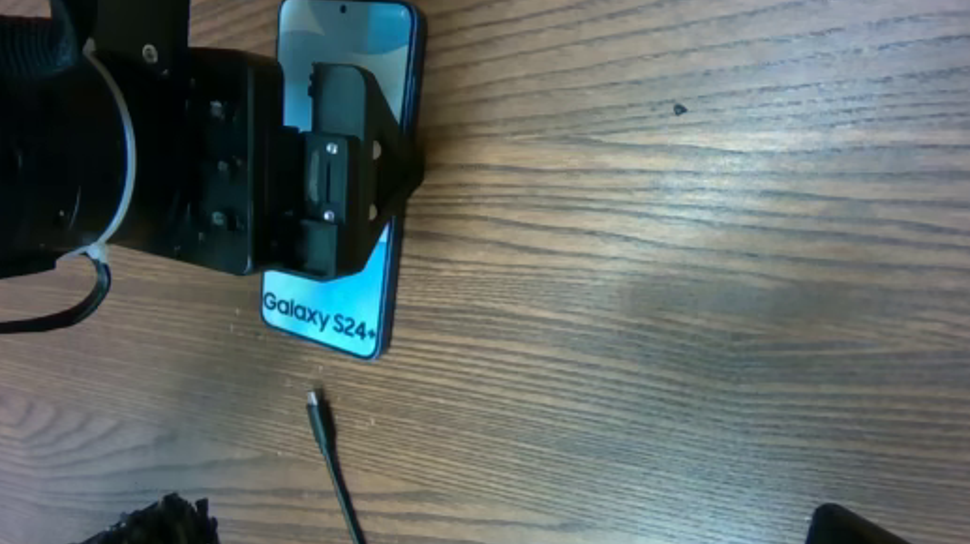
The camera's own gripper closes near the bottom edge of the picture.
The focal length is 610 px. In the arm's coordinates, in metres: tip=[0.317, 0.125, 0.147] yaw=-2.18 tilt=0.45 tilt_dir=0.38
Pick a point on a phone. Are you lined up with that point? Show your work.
Phone: pixel (364, 32)
Going straight down, the gripper lands at: (665, 332)
Offset right in the picture ≈ -0.131 m
Offset up in the picture ≈ 0.121 m
Picture right, in the arm's axes = (cos(yaw), sin(yaw)) = (cos(-2.18), sin(-2.18)) = (-0.572, -0.820)
Picture up, in the arm's axes = (-sin(yaw), cos(yaw)) = (0.820, -0.572)
Move = offset right · picture right + offset up · picture up = -0.131 · (-0.572, -0.820) + 0.121 · (0.820, -0.572) = (0.174, 0.038) m
Target = tip + move = (0.317, 0.125) + (0.174, 0.038) = (0.491, 0.163) m
Length of the move = √(0.174² + 0.038²) = 0.178 m
Lined up (within 0.02 m)? 0.178 ≥ 0.02, so no
